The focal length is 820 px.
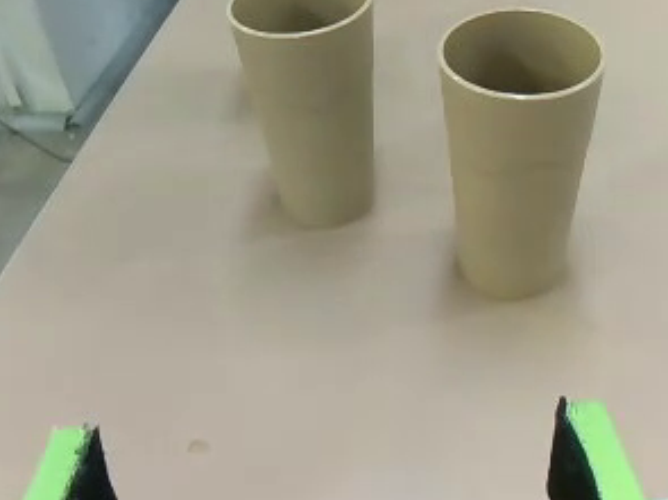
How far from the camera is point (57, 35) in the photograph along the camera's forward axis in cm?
217.7

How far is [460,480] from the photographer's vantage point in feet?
1.382

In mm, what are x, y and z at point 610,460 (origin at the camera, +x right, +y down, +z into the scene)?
(40, 31, 112)

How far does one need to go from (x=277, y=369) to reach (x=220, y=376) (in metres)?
0.034

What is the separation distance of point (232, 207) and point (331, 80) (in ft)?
0.510

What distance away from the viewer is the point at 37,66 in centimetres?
221.5

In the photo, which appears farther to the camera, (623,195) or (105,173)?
(105,173)

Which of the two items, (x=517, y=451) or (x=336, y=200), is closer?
(x=517, y=451)

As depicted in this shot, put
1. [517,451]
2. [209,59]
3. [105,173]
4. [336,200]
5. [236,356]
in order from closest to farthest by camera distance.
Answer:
[517,451] < [236,356] < [336,200] < [105,173] < [209,59]

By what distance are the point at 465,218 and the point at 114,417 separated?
0.237 meters

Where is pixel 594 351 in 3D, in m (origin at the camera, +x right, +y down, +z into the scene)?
(0.155, 0.061, 0.470)

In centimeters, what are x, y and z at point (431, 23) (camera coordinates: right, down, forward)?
(9.3, -20.9, 74.3)

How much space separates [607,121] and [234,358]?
0.345 meters

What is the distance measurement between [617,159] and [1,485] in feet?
1.554

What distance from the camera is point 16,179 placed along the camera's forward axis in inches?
83.85

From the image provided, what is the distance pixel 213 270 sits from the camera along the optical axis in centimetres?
54.8

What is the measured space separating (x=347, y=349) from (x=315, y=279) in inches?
2.42

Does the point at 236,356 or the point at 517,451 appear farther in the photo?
the point at 236,356

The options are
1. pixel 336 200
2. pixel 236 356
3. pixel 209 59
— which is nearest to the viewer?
pixel 236 356

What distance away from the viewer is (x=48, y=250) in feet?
1.905

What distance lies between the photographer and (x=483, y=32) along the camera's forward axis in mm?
446

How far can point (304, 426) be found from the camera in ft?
1.491

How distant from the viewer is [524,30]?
0.446 m
